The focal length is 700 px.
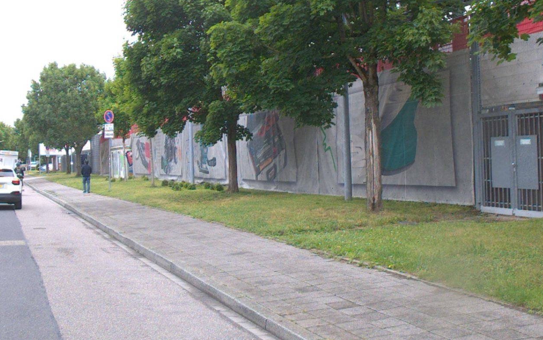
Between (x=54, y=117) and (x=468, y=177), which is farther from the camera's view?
(x=54, y=117)

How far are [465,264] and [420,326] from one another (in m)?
2.61

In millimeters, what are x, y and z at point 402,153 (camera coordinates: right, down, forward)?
(3415, -411, 18400)

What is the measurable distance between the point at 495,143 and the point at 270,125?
12.9 meters

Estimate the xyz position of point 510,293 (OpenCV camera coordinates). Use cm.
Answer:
(236, 117, 704)

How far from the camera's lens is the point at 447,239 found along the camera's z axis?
35.0 ft

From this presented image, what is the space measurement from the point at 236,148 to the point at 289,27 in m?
10.2

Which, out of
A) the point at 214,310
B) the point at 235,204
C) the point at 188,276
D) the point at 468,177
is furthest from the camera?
the point at 235,204

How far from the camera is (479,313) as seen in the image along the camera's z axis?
21.6ft

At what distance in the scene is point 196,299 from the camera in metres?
8.51

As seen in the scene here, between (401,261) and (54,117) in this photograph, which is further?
(54,117)

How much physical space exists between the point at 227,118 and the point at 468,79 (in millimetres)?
8544

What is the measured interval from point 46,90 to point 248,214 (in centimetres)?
5136

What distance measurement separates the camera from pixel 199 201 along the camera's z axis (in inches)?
901

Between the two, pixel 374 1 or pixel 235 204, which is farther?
pixel 235 204

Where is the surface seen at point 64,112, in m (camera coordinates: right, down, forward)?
(-18.62, -4.89, 62.28)

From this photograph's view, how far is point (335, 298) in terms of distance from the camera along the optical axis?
759 centimetres

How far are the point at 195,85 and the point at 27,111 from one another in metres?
43.5

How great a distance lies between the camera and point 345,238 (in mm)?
11224

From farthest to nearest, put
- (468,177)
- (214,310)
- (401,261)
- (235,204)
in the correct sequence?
(235,204) > (468,177) > (401,261) > (214,310)

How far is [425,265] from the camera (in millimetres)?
8722

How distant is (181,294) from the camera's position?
8.83 metres

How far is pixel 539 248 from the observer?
936 centimetres
